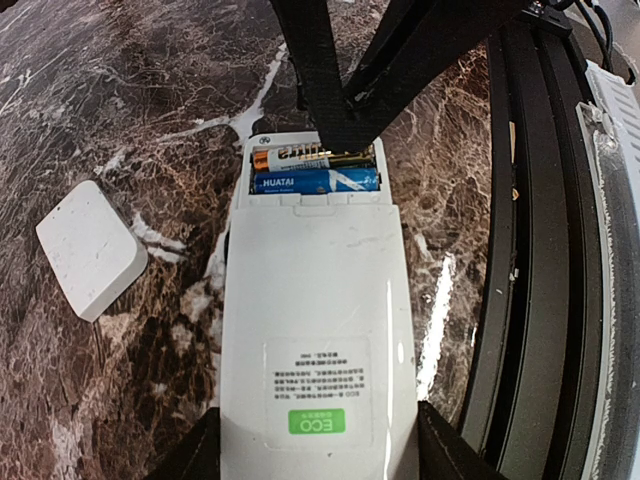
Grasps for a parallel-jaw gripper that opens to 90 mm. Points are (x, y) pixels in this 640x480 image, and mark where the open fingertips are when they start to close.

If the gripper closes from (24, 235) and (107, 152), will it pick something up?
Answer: No

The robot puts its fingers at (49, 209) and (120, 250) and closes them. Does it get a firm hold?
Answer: No

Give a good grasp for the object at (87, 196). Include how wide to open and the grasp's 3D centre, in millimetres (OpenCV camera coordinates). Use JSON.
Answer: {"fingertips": [[48, 292], [142, 198]], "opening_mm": 59, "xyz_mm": [-90, 2, 122]}

